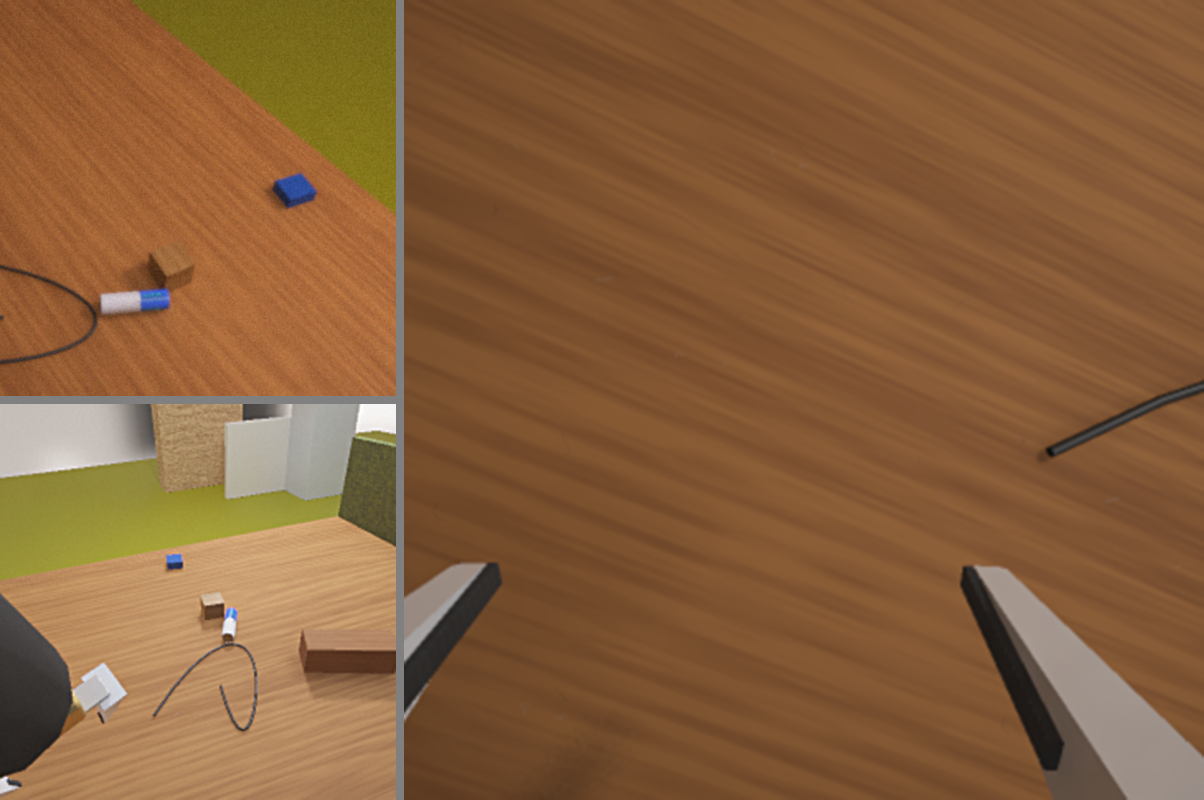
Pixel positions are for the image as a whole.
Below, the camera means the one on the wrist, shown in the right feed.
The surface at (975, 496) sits nineteen centimetres from the camera.
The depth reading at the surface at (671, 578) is seventeen centimetres.
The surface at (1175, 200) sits twenty-two centimetres from the camera.
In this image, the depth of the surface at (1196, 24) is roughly twenty-three centimetres.
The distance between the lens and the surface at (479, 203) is seventeen centimetres.
